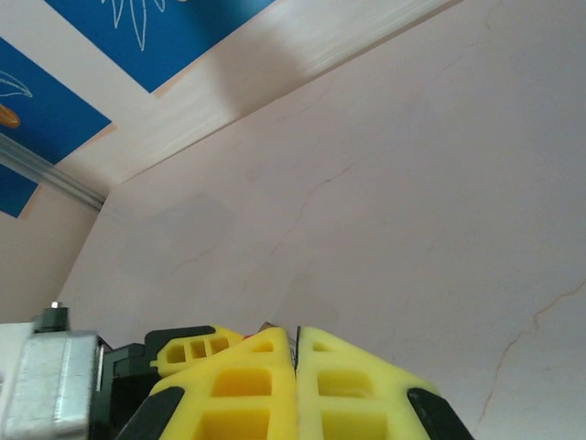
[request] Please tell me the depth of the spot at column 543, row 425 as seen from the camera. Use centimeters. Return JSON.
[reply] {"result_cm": 21.0}
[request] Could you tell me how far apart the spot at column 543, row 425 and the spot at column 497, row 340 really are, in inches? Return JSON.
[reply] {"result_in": 2.1}
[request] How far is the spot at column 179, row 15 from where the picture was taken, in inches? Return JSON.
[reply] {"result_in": 20.9}
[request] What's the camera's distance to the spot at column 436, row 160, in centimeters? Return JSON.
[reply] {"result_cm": 35.4}
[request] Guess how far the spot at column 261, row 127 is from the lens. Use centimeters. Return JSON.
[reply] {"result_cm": 60.2}
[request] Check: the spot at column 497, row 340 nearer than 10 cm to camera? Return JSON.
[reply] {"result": false}
